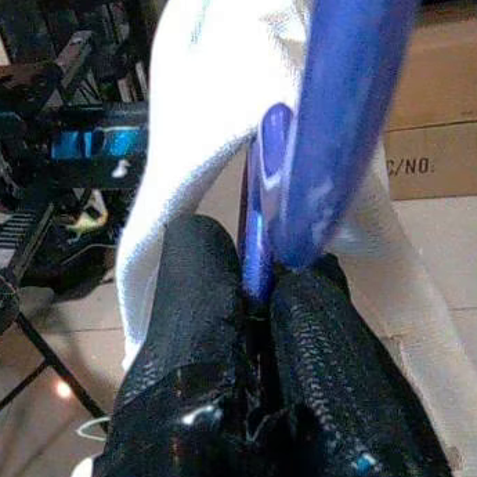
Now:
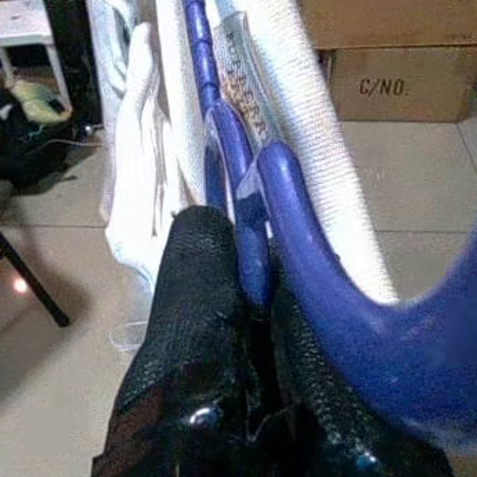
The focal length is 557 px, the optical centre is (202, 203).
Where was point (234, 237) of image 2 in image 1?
on the gripper
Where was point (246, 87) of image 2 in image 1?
moved
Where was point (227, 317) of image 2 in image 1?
on the gripper
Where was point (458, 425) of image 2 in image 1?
on the gripper
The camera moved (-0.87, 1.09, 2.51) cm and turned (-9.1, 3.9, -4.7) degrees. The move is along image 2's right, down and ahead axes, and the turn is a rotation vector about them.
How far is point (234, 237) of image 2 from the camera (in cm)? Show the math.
In image 1: it moves with the camera, so can't triangulate
Depth by eye ≈ 8.0 cm
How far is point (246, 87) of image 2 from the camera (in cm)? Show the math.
In image 1: it moved, so can't triangulate
Depth by eye ≈ 10.1 cm
